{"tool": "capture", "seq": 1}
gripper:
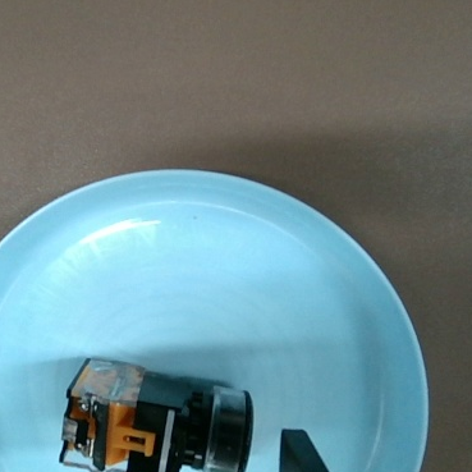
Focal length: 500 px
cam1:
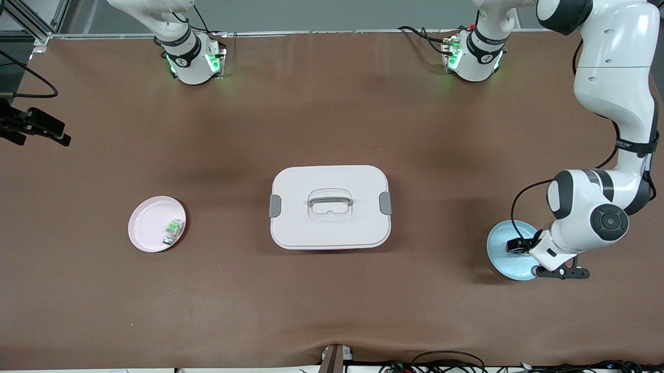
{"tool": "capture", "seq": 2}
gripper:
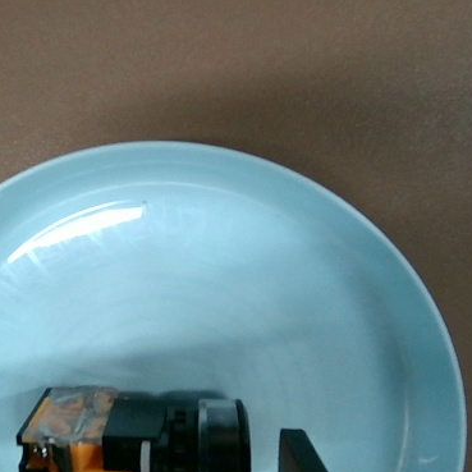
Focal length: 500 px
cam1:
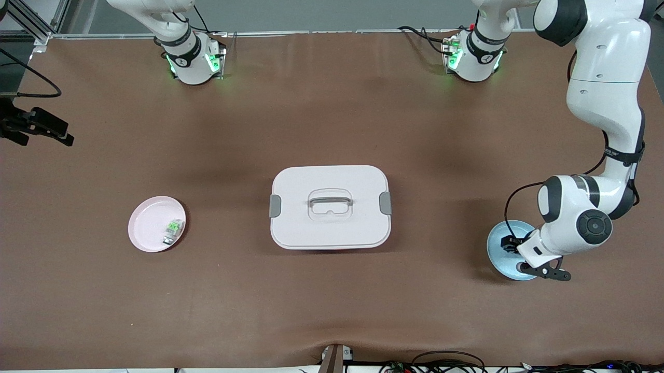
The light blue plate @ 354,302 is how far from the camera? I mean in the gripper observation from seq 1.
The depth is 18.3cm.
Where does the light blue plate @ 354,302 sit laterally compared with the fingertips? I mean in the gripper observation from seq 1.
Roughly 8.0cm right for the light blue plate @ 354,302.
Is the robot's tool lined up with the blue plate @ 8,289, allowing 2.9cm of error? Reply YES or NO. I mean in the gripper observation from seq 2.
NO
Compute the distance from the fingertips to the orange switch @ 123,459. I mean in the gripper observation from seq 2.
Looks like 2.8cm.
